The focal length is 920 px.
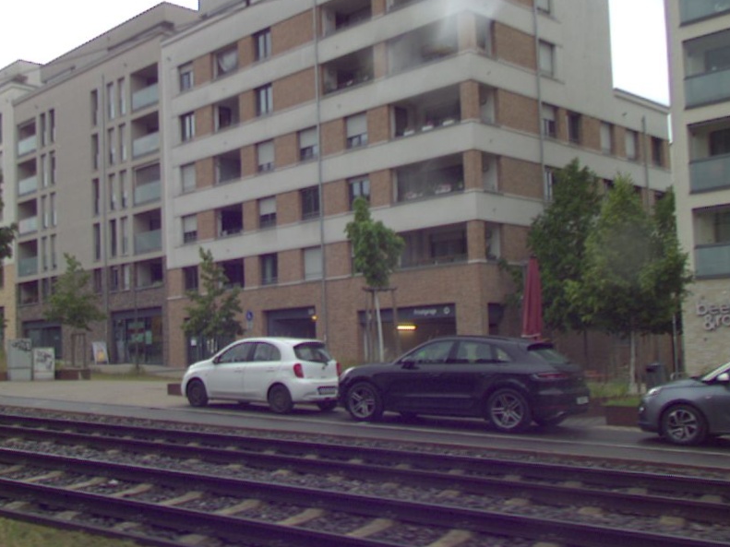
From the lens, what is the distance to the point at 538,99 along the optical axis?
4321cm

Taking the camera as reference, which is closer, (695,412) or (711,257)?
(695,412)

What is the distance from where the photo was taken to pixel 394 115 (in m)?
42.7

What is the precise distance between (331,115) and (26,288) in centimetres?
3205

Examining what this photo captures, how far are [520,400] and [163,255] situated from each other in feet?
131

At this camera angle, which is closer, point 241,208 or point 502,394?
point 502,394

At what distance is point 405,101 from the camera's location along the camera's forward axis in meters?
43.3

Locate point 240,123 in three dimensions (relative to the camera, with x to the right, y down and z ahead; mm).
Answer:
(-6704, -7769, 48701)

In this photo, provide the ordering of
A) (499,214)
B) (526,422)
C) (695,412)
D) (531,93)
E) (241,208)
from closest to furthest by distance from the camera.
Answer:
1. (695,412)
2. (526,422)
3. (499,214)
4. (531,93)
5. (241,208)

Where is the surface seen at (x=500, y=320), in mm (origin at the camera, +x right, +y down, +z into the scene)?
(6697, 2322, 48184)

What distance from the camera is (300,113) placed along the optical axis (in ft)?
150

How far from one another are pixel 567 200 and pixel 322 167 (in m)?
12.1

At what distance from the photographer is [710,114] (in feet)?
108

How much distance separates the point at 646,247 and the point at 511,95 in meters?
16.0

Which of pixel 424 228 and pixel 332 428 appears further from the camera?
pixel 424 228

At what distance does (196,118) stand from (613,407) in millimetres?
38235

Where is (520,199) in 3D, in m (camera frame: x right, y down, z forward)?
(6.56, -3.11, 41.34)

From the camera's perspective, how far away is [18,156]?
64806 mm

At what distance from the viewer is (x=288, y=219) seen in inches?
1812

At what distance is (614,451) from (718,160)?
73.2 ft

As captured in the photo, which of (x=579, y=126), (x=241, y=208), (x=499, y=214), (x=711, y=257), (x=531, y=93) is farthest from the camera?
(x=241, y=208)

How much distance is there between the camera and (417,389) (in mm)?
16414

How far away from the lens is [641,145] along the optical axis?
5070cm
